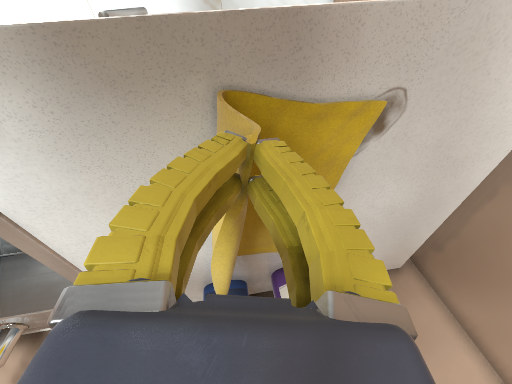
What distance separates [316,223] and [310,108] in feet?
0.617

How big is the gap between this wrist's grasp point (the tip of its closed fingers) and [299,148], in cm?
14.6

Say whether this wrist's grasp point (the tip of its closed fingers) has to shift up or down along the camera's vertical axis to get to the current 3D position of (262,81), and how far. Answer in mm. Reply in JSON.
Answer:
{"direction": "up", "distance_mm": 96}

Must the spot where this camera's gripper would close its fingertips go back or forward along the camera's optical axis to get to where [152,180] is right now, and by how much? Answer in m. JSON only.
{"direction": "back", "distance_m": 0.060}

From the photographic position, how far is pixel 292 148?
270 mm

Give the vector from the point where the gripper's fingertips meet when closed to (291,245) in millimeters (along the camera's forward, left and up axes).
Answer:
(-35, -25, -48)

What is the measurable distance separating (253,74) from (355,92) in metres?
0.121

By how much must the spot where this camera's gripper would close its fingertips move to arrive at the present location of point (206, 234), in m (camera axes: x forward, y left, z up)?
(-0.030, 0.022, -0.043)

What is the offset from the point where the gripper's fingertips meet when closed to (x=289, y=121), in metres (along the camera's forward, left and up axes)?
(0.097, -0.046, 0.065)

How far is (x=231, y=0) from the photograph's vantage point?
830 millimetres

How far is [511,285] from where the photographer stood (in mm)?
408

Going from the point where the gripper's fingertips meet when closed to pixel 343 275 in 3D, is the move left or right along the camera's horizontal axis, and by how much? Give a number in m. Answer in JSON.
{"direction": "right", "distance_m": 0.035}

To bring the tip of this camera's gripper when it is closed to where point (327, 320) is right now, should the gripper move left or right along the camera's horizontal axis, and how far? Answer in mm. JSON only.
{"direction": "right", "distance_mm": 25}

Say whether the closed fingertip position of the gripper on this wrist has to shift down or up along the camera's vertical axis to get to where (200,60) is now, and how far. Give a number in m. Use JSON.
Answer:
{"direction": "up", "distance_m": 0.105}

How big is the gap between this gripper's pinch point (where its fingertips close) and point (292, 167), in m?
0.043

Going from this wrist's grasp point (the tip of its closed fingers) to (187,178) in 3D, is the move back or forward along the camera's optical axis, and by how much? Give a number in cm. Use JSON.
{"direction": "back", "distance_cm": 5.5}

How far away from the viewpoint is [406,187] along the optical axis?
369 millimetres

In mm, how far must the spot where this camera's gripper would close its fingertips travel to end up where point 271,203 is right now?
34

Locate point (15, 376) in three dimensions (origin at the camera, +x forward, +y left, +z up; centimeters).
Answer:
(48.7, 57.4, -44.0)

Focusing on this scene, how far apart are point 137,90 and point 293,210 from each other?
0.201 meters
